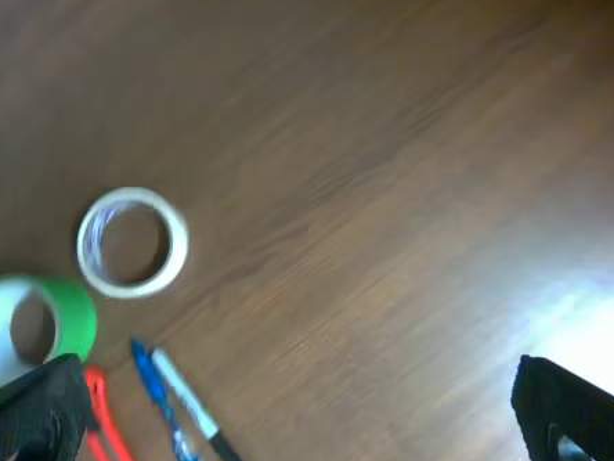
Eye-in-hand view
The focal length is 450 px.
Operator: Tap the pens seen at [159, 402] on its side nearest the rolls seen at [25, 328]. Does it scoot right or left as the camera sees it?
Robot: right
Operator: With y growing downward, would a filter keeping objects whose y is greater than the y of the rolls seen at [25, 328] keep the pens seen at [159, 402]?
Robot: yes
Operator: Suppose a hand presses on the camera-view left side of the pens seen at [159, 402] and shoves it sideways; will the pens seen at [159, 402] go away from the gripper or toward the gripper?
Robot: toward the gripper
